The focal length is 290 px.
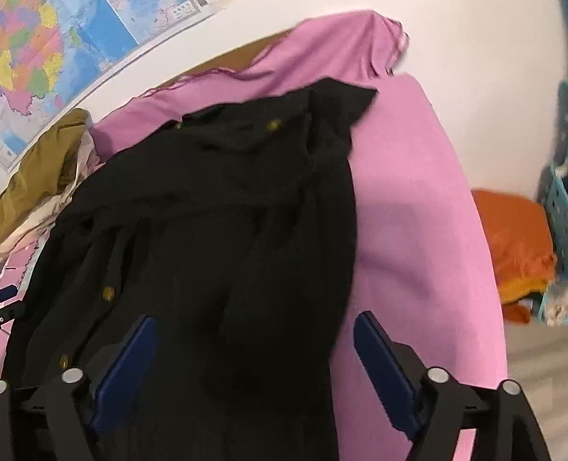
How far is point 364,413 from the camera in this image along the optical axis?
0.406ft

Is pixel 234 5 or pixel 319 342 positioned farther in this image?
pixel 234 5

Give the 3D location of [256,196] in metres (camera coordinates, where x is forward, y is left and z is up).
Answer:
(0.214, 0.021, 0.025)

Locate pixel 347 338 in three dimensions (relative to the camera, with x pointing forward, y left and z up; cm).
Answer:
(15.4, -3.7, -6.1)

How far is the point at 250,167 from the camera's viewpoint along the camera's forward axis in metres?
0.234

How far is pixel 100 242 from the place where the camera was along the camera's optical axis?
273mm

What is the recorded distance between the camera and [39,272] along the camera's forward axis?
289mm

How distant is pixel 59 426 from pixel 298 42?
49.4 centimetres

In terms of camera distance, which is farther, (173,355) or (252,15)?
(252,15)

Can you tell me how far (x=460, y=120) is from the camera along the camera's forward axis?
0.447m

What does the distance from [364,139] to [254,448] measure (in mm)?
254

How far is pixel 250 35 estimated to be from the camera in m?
0.379

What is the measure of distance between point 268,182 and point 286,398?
5.95 inches

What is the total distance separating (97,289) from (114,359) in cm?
20.9

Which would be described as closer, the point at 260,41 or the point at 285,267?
the point at 285,267

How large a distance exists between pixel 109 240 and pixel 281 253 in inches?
8.29

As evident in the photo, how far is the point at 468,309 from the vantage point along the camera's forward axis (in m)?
0.133

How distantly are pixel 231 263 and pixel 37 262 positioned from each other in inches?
12.97

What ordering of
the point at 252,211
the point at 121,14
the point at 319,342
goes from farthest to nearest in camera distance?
the point at 121,14, the point at 252,211, the point at 319,342

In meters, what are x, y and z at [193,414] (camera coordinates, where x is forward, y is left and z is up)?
(0.137, 0.050, -0.107)

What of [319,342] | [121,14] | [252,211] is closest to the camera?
[319,342]

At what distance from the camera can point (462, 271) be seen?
14.8 centimetres

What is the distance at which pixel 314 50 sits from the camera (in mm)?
393
